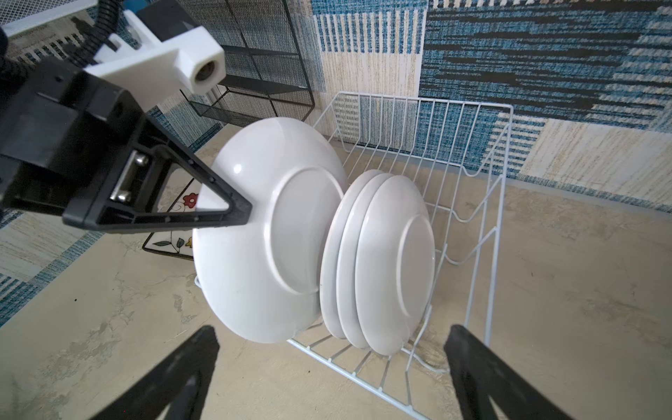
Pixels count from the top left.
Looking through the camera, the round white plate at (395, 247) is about 22.9 centimeters away.
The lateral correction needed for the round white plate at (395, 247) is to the right.
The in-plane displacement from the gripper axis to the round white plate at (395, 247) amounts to 6.0 centimeters right and 4.6 centimeters down.
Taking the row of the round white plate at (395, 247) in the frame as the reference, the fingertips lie below it.
